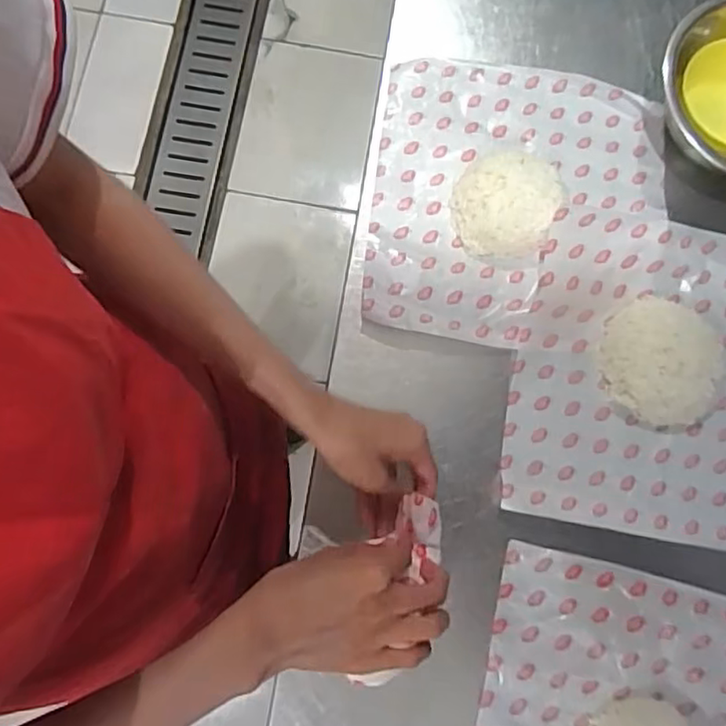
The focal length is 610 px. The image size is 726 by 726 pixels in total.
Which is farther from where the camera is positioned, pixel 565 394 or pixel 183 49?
pixel 183 49

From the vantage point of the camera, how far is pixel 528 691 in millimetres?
494

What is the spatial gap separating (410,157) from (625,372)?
259mm

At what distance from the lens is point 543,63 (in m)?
0.550

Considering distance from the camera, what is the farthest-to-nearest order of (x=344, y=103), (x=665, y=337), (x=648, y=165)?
(x=344, y=103)
(x=648, y=165)
(x=665, y=337)

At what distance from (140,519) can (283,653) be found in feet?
0.413

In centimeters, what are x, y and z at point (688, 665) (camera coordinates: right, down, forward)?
(25.1, 23.2, 49.4)

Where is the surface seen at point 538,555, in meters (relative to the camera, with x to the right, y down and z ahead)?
(0.140, 0.152, 0.506)

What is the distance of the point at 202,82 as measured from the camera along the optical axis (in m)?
1.443

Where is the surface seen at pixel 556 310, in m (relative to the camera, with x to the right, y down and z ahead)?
(0.163, -0.045, 0.515)

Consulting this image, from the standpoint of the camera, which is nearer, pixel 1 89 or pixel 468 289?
pixel 1 89

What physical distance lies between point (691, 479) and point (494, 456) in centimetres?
16.4

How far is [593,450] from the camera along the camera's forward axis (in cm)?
51.7

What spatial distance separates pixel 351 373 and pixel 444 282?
11.1 centimetres

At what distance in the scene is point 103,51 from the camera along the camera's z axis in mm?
1454

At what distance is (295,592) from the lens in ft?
1.334

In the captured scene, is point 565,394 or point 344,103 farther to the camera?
point 344,103

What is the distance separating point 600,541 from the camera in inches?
19.90

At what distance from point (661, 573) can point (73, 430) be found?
463 millimetres

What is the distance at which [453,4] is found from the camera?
0.562m

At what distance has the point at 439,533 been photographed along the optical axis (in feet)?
1.624

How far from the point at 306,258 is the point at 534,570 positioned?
100.0 cm

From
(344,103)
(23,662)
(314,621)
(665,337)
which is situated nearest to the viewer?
(23,662)
